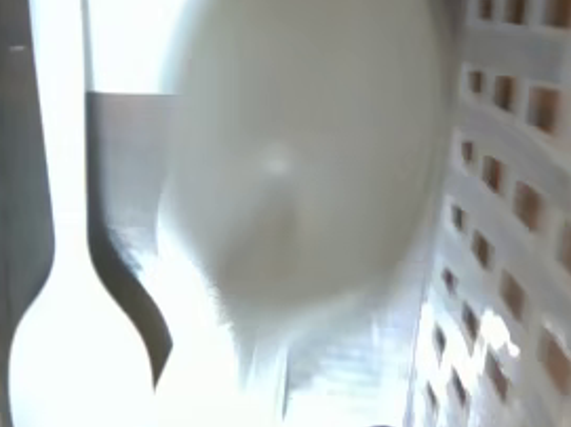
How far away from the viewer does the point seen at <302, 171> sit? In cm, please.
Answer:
15.3
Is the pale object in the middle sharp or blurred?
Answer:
Blurred.
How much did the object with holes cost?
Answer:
I can't tell its price from the photo.
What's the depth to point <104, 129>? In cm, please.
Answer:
15.8
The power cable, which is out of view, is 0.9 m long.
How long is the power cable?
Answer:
The power cable is 0.9 m long.
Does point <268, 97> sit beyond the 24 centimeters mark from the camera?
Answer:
No
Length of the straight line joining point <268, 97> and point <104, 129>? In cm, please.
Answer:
4.0
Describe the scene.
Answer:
A large, blurry, pale rounded object fills the middle of this close-up view. A bright white spoon-like shape is on the left, and a pale surface with rows of squarish holes is on the right. Behind them is a shiny grey surface with strong glare.
